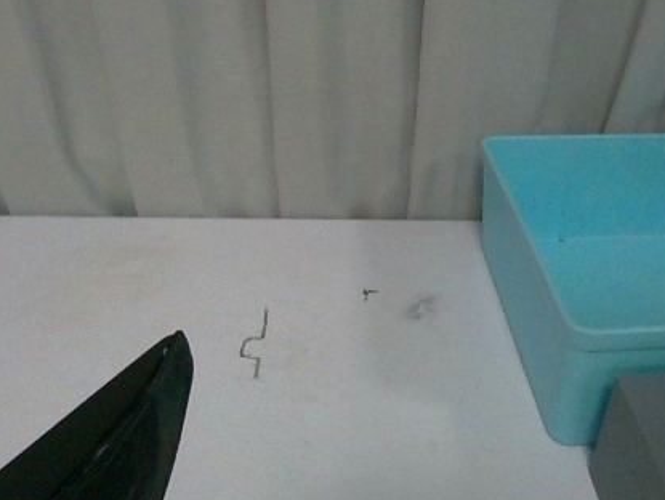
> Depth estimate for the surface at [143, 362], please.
I'd say 9 cm.
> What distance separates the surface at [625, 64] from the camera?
About 49 cm from the camera.
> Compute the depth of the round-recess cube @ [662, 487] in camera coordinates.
Maybe 28 cm.
